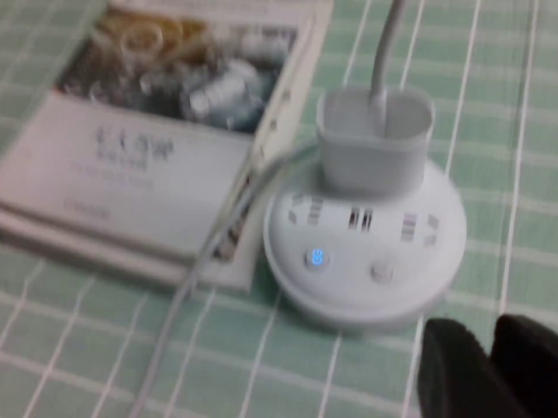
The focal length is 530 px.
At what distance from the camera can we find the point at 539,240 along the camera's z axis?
0.359 metres

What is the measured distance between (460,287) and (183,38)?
30.9 cm

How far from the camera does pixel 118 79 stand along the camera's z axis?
0.452 m

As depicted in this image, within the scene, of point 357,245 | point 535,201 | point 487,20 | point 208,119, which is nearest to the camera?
point 357,245

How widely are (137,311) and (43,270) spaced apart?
0.087 m

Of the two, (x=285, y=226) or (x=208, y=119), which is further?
(x=208, y=119)

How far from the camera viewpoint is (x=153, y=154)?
15.90 inches

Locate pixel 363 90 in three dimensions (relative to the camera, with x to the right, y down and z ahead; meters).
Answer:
(0.053, -0.074, 0.329)

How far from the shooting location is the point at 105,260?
37.8cm

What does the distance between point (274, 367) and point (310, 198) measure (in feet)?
0.384

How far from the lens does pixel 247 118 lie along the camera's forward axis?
0.409 metres

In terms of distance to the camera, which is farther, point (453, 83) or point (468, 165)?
point (453, 83)

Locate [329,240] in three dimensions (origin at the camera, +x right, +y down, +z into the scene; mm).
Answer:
(34, 21, 351)

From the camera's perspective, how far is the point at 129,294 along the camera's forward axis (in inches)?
15.15

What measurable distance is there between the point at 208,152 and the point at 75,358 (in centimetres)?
17.4

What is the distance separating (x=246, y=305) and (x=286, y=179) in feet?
0.311

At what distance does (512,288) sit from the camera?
1.138 ft

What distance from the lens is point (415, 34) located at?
0.465 metres

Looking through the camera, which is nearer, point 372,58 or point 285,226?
point 285,226

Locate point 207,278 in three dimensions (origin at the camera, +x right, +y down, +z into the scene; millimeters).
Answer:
(-51, 50, 378)

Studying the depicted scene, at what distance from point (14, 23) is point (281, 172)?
0.345 metres

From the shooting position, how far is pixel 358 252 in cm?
34.3

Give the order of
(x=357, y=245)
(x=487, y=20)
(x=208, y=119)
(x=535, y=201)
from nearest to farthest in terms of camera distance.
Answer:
(x=357, y=245) < (x=535, y=201) < (x=208, y=119) < (x=487, y=20)
